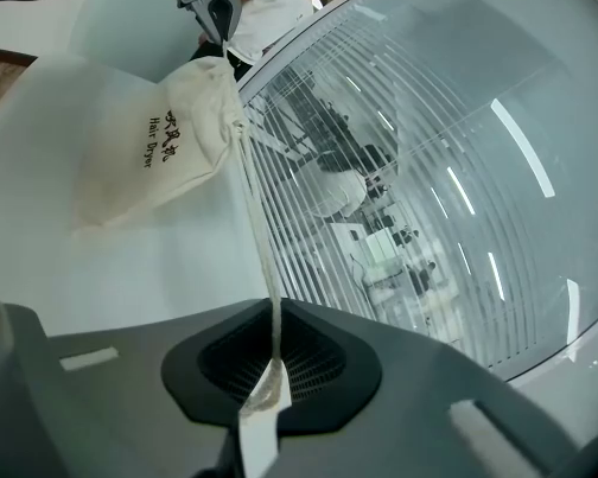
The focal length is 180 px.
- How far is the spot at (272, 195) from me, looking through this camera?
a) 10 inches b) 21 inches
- b) 21 inches
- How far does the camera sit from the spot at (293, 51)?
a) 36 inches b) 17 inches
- b) 17 inches
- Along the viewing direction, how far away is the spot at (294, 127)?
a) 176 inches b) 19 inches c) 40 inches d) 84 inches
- b) 19 inches
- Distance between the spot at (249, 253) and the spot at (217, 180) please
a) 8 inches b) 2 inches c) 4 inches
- a) 8 inches
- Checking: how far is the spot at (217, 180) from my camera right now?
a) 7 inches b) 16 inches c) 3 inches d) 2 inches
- b) 16 inches
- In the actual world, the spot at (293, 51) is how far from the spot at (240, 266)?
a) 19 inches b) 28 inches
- b) 28 inches
